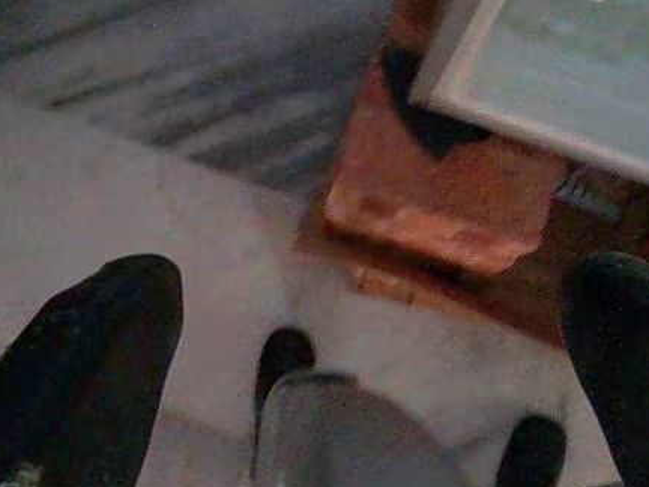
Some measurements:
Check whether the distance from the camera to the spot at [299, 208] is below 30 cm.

No

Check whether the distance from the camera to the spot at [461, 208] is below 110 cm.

Yes

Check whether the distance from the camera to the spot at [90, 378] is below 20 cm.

Yes

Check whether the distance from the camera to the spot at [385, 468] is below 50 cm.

Yes

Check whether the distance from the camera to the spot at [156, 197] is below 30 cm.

No

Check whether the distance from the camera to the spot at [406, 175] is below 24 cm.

No

